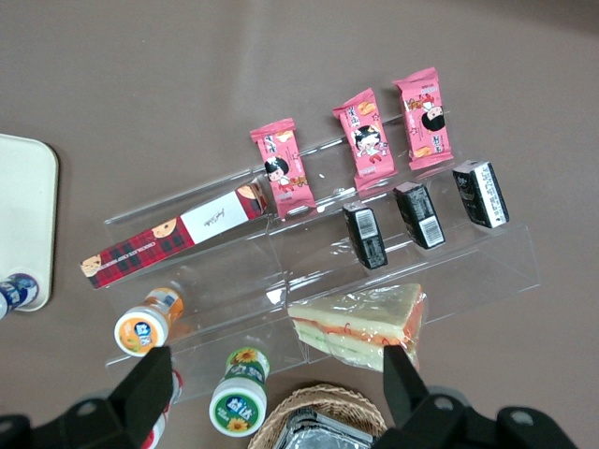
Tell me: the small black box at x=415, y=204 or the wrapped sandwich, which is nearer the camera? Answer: Pretty sure it's the wrapped sandwich.
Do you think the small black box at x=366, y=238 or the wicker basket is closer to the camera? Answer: Pretty sure it's the small black box.
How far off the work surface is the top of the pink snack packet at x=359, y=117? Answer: It reaches 69 mm.
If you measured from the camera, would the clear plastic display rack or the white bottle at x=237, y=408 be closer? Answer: That's the white bottle.
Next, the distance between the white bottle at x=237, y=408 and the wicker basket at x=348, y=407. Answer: Just about 267 mm.
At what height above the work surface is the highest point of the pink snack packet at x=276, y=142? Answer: It reaches 68 mm.
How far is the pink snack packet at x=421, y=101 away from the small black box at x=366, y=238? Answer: That's roughly 195 mm.
